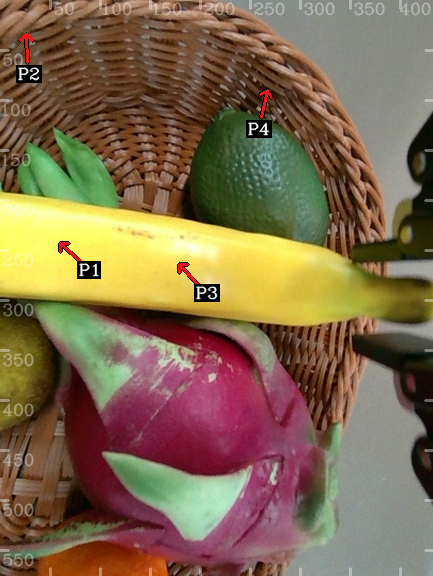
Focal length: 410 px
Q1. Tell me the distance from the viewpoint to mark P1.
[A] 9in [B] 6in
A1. [B]

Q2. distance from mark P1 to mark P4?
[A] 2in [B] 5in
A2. [B]

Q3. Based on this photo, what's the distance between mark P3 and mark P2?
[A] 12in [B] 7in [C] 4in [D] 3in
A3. [C]

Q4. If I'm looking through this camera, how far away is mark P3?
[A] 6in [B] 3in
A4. [A]

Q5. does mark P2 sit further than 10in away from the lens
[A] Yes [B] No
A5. [B]

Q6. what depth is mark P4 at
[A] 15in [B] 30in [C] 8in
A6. [C]

